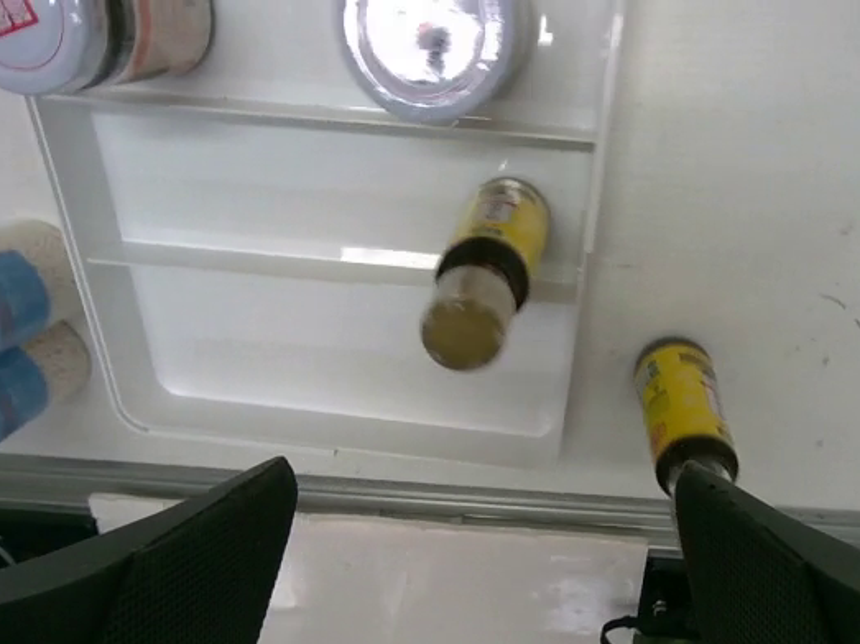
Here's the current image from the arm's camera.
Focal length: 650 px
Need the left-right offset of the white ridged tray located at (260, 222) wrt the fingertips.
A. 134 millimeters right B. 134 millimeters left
B.
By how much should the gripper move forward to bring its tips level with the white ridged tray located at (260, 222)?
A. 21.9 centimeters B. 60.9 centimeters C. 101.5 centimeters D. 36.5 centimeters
A.
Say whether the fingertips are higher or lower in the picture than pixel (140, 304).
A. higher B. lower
B.
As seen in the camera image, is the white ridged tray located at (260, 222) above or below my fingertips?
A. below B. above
B.
